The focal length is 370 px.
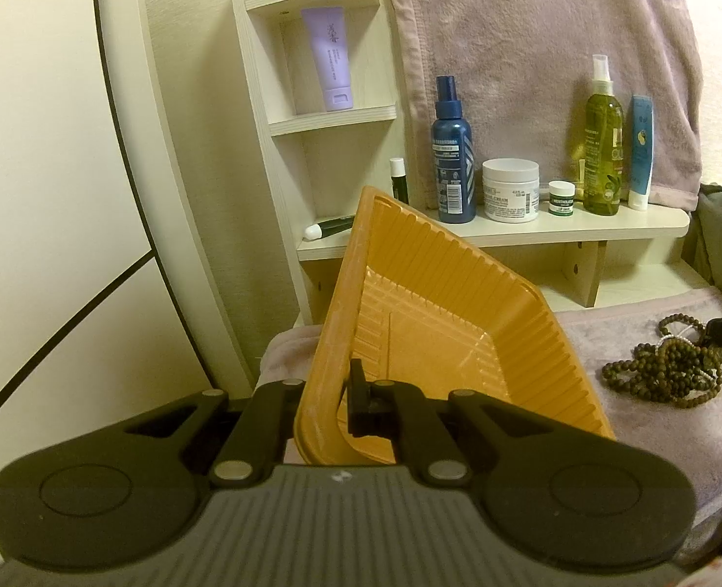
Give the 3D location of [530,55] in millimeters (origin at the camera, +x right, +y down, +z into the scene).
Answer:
(186, -251, 301)

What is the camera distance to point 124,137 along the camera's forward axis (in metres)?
0.358

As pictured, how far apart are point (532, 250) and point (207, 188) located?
0.425m

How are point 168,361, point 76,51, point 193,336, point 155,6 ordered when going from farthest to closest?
point 193,336, point 168,361, point 155,6, point 76,51

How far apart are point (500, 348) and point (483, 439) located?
0.933ft

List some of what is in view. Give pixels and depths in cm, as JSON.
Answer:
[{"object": "green oil bottle", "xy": [604, 148], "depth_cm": 30.8}, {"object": "low wooden shelf", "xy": [571, 226], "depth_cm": 33.1}, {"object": "white cream jar", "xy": [510, 190], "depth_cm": 33.4}, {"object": "orange ribbed plastic tray", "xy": [448, 329], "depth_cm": 31.8}, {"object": "blue spray bottle", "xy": [453, 158], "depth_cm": 33.2}, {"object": "corner shelf", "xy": [331, 114], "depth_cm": 29.3}]

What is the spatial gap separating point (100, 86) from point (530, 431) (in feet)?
1.648

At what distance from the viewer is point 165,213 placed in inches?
16.25

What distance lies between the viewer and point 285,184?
34.4 cm

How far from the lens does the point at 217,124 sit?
0.389m

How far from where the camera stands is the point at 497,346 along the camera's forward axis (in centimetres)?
33.6

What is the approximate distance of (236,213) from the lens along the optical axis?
0.452 metres

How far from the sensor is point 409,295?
1.078ft

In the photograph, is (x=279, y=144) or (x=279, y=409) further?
(x=279, y=144)

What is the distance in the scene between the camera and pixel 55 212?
0.273 metres

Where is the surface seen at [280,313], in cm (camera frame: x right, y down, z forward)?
(-11.9, 3.0, 53.2)

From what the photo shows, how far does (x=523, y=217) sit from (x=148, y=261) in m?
0.453

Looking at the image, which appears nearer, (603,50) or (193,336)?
(603,50)
